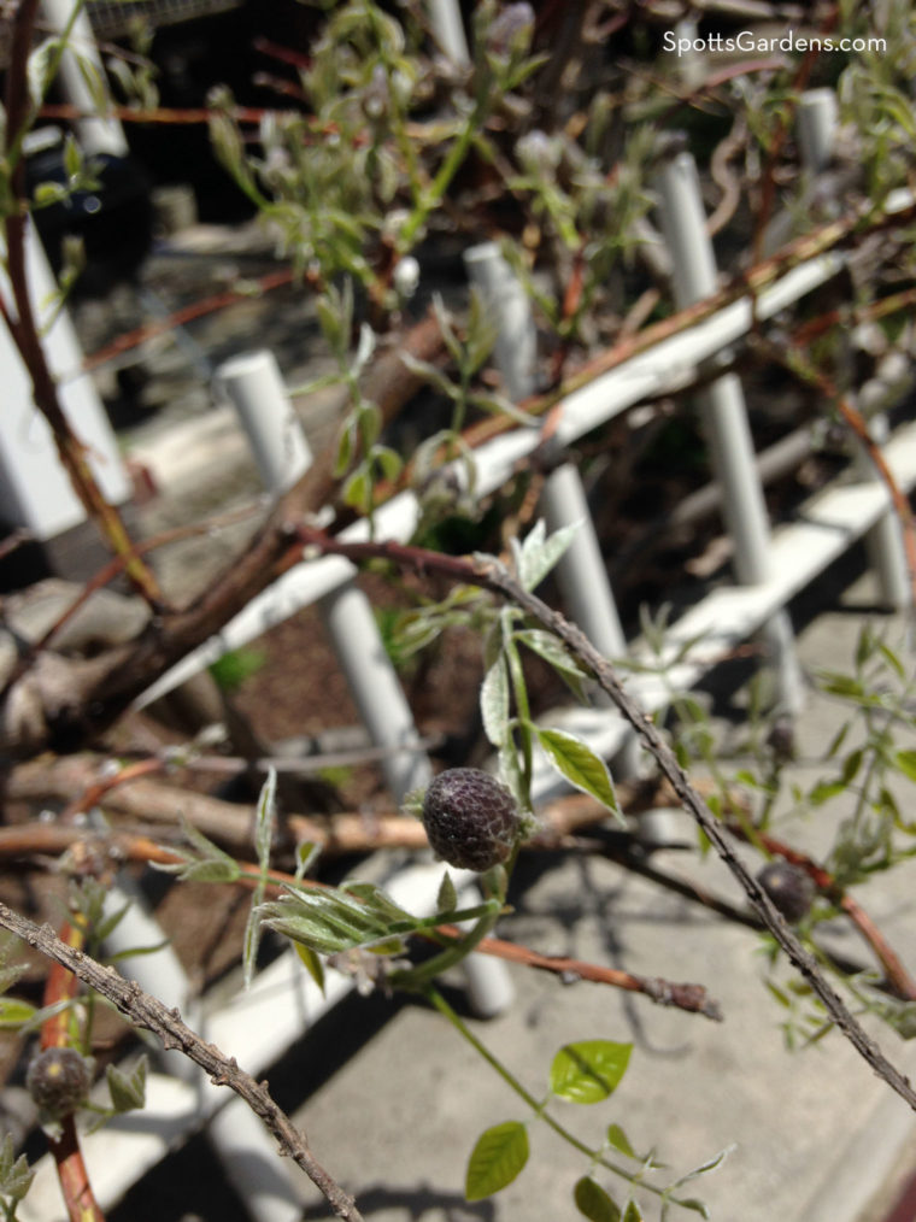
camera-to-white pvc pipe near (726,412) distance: 1.013m
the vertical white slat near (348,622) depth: 0.818m
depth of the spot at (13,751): 0.731m
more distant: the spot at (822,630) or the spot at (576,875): the spot at (822,630)
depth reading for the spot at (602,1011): 0.866m
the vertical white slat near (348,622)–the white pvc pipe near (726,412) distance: 0.313m
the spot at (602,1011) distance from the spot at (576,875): 0.116m
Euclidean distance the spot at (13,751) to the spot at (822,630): 0.623m
